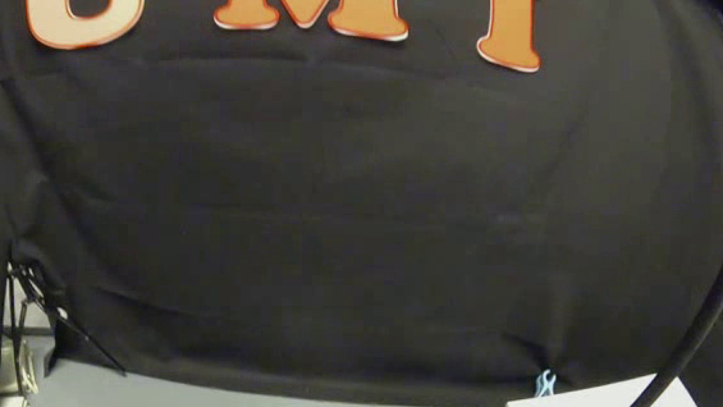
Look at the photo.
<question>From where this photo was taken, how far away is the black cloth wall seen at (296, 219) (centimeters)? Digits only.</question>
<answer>97.9</answer>
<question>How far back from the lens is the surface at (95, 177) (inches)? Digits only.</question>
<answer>33.7</answer>
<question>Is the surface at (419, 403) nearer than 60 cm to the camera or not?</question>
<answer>Nope</answer>
